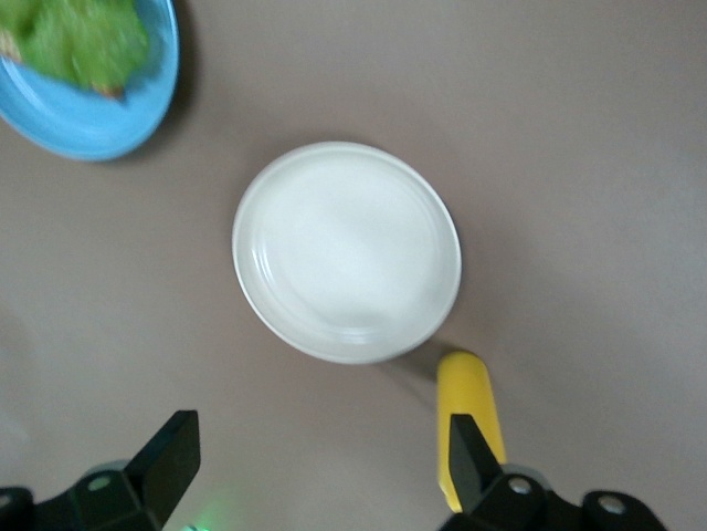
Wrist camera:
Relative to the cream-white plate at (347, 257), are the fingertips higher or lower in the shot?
lower
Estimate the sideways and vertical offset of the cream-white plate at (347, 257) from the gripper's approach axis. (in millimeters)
right 5; up 43
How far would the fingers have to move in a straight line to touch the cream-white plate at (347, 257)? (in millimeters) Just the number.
236
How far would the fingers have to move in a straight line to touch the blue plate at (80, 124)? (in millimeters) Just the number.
371
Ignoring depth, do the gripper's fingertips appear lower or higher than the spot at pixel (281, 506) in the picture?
higher
